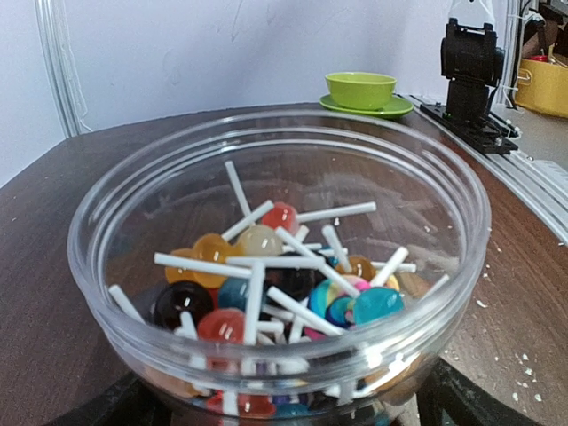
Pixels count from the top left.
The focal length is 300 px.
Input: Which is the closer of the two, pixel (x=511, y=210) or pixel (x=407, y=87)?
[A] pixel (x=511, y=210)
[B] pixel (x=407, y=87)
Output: A
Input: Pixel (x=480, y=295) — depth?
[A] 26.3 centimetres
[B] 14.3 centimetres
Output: B
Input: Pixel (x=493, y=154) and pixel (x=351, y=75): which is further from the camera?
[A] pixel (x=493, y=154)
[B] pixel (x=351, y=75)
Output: B
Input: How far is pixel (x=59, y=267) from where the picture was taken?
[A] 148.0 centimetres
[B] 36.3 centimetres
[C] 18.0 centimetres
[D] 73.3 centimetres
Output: C
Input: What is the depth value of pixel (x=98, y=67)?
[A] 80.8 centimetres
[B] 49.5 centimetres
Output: B
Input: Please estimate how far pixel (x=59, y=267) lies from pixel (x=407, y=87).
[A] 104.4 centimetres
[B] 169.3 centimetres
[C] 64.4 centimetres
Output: C
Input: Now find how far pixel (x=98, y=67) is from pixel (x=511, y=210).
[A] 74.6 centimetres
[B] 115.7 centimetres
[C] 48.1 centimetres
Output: A
